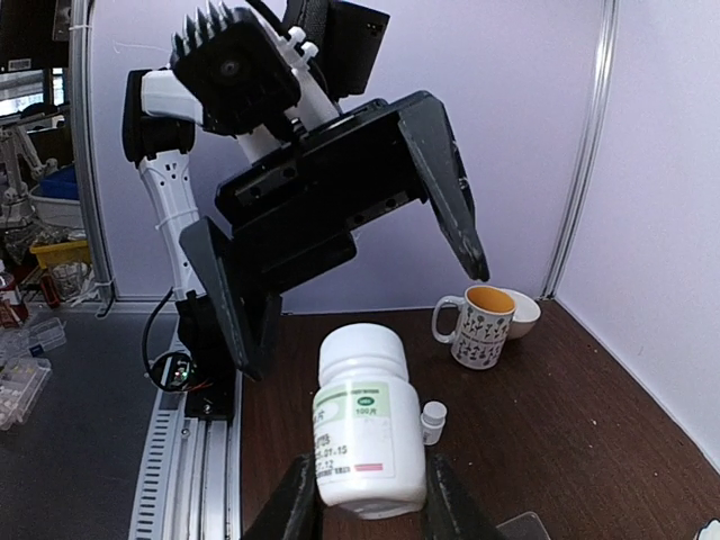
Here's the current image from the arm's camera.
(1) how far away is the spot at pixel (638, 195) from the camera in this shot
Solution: Roughly 62.9 cm.
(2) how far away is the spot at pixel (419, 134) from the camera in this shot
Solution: Roughly 15.0 cm.
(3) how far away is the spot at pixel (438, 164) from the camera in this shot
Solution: Roughly 14.1 cm.
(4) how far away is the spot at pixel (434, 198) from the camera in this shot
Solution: Roughly 13.7 cm.
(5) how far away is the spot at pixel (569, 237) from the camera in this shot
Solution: Roughly 83.3 cm.
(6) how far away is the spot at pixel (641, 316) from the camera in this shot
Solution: Roughly 62.1 cm.
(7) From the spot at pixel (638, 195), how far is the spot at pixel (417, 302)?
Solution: Roughly 52.9 cm.
